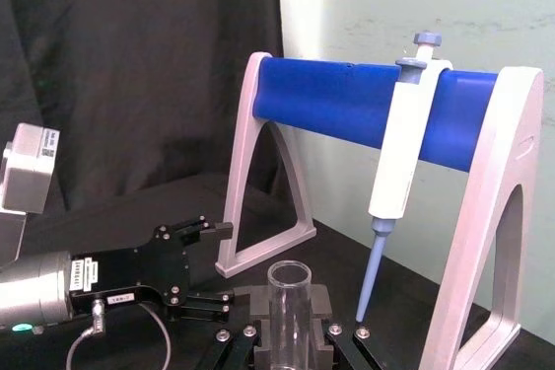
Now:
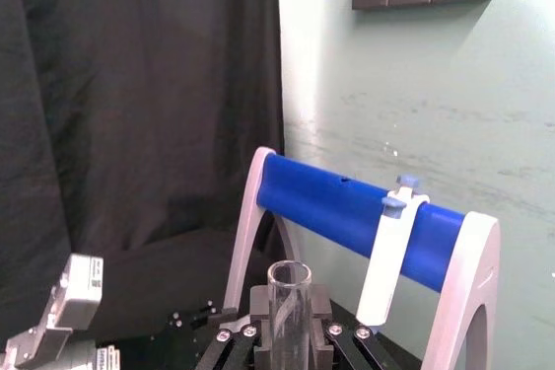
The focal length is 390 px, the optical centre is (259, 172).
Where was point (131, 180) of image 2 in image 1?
[122, 118]
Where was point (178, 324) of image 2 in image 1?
[166, 236]
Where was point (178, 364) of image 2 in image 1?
[165, 275]
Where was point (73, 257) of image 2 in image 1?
[20, 125]
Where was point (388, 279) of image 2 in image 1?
[406, 162]
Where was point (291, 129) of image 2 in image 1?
hidden
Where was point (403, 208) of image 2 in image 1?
[422, 70]
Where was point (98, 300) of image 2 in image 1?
[50, 172]
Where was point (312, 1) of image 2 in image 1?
out of view
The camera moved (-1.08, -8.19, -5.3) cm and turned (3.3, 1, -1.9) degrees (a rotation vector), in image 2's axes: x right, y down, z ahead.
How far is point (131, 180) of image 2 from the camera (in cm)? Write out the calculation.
Match in image 1: (122, 118)
Lens distortion: small
Corrected for the turn = (122, 118) rotated by (-3.3, -1, 1.9) degrees = (117, 136)
Disparity in y = 136 - 180 = -44 px
Pixels from centre = 136 - 172 = -36 px
Depth = (focal length * move down - pixels from centre * move ahead) / disparity = (390 * (-8.19) - (-36) * (-5.3)) / (-44) = (-3194.1 - 190.8) / (-44) = -3384.9 / (-44) = 76.9 cm
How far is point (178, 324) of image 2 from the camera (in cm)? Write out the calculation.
Match in image 1: (166, 236)
Lens distortion: small
Corrected for the turn = (166, 236) rotated by (-3.3, -1, 1.9) degrees = (155, 256)
Disparity in y = 256 - 324 = -68 px
Pixels from centre = 256 - 172 = 84 px
Depth = (focal length * move down - pixels from centre * move ahead) / disparity = (390 * (-8.19) - 84 * (-5.3)) / (-68) = (-3194.1 - (-445.2)) / (-68) = -2748.9 / (-68) = 40.4 cm
